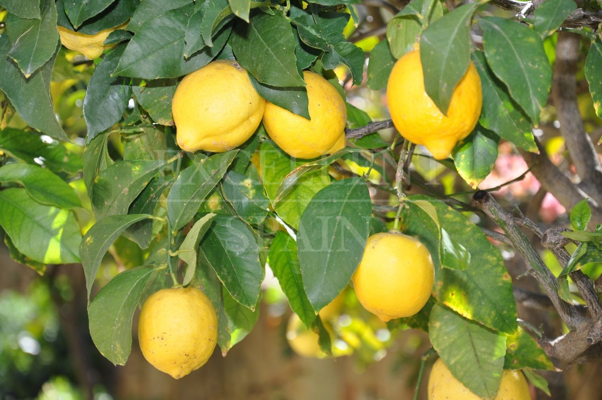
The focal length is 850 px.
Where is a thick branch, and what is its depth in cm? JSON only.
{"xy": [528, 255], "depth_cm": 70.5}
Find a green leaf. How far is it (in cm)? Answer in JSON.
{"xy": [471, 281], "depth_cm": 67.5}
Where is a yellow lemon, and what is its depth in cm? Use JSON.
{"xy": [426, 112], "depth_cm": 55.7}
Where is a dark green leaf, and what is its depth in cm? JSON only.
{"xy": [333, 239], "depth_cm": 61.6}
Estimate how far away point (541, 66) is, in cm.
54.2
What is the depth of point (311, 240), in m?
0.622
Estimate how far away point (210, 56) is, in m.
0.641
